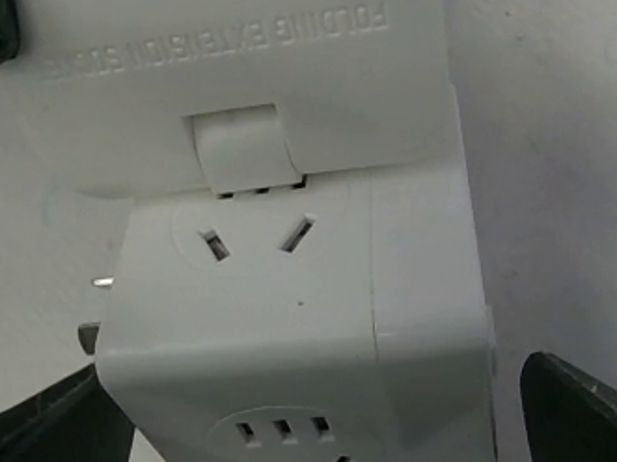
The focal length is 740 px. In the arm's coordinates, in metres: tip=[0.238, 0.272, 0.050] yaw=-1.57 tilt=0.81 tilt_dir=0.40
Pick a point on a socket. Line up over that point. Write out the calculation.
Socket: pixel (302, 338)
Where the gripper would land: (328, 371)
Gap right in the picture ≈ 0.015 m, after correcting for the viewing angle (in raw pixels, the point is left of the landing spot)
Gap up in the picture ≈ 0.017 m
Picture right, in the arm's axes = (cos(yaw), sin(yaw)) = (cos(-1.57), sin(-1.57)) = (0.001, -1.000)
Picture up, in the arm's axes = (-sin(yaw), cos(yaw)) = (1.000, 0.001)
Move = gap right × picture right + gap up × picture up = 0.015 × (0.001, -1.000) + 0.017 × (1.000, 0.001) = (0.017, -0.015) m
New position = tip + move = (0.238, 0.272) + (0.017, -0.015) = (0.255, 0.257) m
Length of the move = √(0.017² + (-0.015)²) = 0.023 m
Lined up to begin with (within 0.02 m)? 0.023 ≥ 0.02, so no
